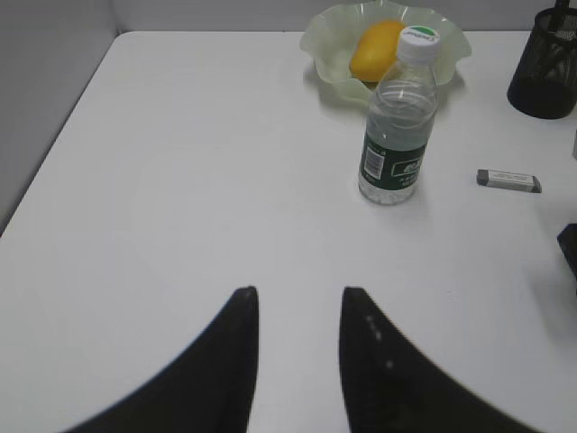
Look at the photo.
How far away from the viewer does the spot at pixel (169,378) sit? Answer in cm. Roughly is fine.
8
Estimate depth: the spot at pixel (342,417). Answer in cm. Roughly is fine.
32
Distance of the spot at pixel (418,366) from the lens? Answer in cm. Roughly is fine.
8
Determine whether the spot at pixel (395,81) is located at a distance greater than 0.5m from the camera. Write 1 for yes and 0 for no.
0
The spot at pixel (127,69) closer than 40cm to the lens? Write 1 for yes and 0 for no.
0
